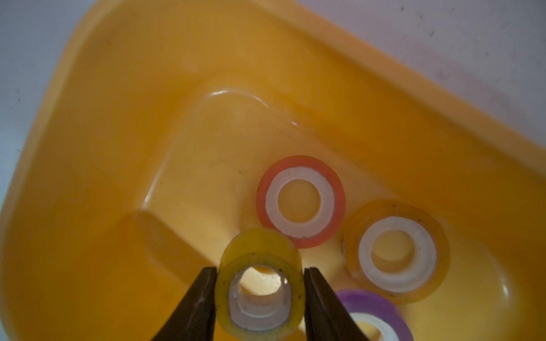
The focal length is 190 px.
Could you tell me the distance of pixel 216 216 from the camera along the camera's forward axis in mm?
132

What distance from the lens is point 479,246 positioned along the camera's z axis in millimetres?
108

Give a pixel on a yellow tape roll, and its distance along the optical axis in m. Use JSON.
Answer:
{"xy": [260, 245], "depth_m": 0.084}

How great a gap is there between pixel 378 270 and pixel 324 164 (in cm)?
6.7

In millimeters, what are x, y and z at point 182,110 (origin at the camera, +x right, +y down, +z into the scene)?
(-56, -38, 129)

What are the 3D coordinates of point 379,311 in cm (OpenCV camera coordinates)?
(6.3, 7.4, 10.6)

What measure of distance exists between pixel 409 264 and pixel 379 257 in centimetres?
1.7

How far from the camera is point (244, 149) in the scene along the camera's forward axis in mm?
125

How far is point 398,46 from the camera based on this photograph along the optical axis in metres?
0.111

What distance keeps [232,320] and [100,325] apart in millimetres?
81

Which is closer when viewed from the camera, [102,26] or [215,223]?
[102,26]

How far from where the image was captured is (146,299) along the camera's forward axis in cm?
12.5

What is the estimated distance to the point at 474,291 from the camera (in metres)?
0.111

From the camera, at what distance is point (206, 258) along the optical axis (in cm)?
13.5

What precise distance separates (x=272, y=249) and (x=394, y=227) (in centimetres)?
7.8

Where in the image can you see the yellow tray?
(118, 118)

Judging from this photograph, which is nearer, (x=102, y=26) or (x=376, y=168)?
(x=102, y=26)

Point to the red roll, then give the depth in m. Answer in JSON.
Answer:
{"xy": [299, 175], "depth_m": 0.117}

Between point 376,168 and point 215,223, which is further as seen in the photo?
point 215,223

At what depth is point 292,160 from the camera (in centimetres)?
11.6
